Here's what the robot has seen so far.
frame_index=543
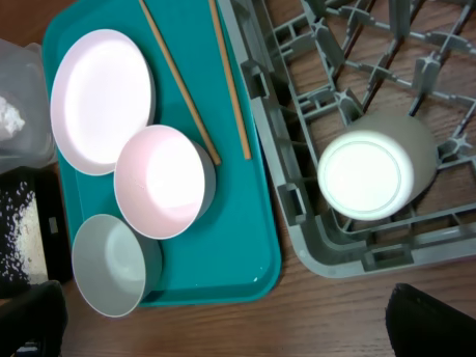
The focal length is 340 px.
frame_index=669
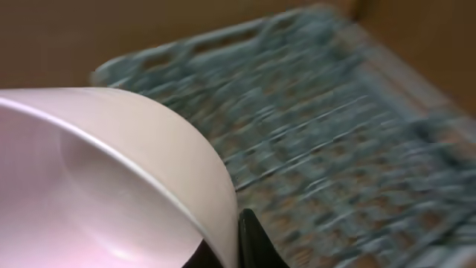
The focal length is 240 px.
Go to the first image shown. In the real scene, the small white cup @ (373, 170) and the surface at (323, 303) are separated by 18.0 cm, point to point.
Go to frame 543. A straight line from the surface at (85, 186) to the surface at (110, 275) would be 13.1 cm long.
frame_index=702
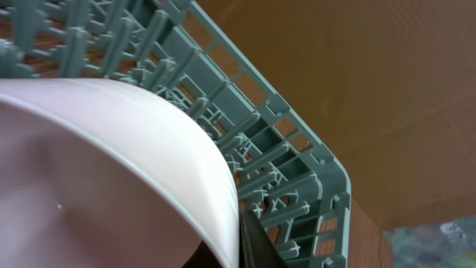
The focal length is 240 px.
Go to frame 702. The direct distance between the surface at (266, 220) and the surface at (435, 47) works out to 35.7 cm.
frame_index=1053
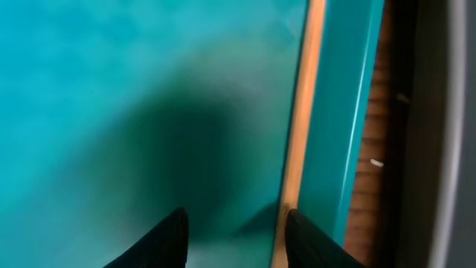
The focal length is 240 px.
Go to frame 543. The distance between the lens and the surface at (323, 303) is 33.1 cm.
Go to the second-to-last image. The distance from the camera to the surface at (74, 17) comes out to 25.7 cm.
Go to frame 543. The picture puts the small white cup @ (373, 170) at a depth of 20.4 cm.
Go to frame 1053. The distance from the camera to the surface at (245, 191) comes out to 10.6 cm.
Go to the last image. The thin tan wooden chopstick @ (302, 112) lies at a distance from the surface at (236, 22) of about 4.7 cm.
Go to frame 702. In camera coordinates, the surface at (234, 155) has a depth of 33.3 cm.
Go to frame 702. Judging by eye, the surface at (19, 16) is 21.6 cm from the camera.
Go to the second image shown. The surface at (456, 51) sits 50.4 cm from the camera.
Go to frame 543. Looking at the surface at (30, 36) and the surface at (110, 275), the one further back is the surface at (30, 36).
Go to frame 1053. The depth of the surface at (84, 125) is 10.1 cm.
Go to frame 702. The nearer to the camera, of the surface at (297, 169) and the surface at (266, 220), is the surface at (266, 220).
